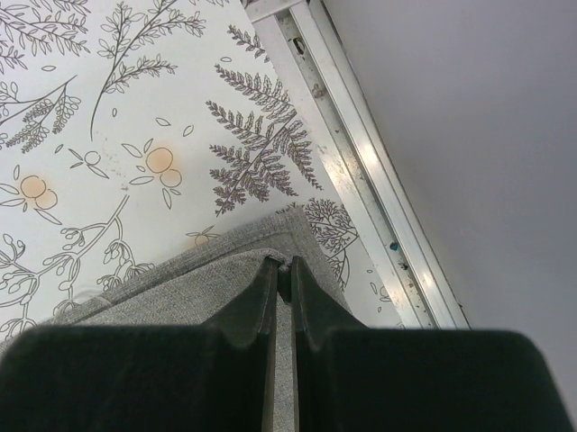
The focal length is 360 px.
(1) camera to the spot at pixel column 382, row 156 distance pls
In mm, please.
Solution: Approximately 194 mm.
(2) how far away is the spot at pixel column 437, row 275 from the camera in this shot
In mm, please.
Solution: It's about 202 mm away.
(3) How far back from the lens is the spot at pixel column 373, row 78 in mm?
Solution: 186 mm, roughly.
